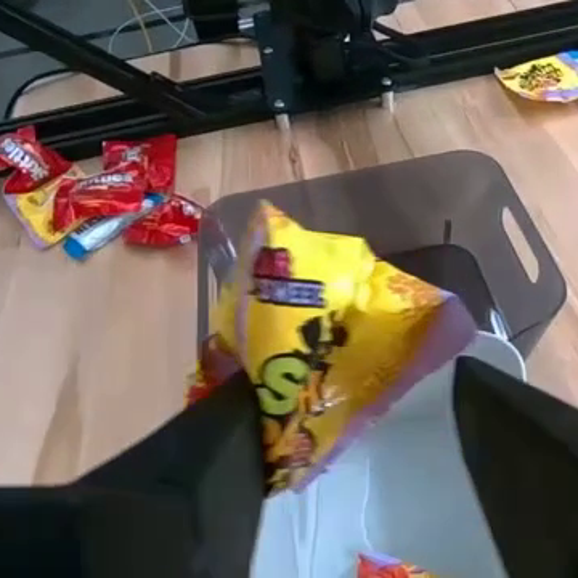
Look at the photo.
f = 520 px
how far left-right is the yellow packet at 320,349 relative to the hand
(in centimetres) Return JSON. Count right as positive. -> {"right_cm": -1.1}
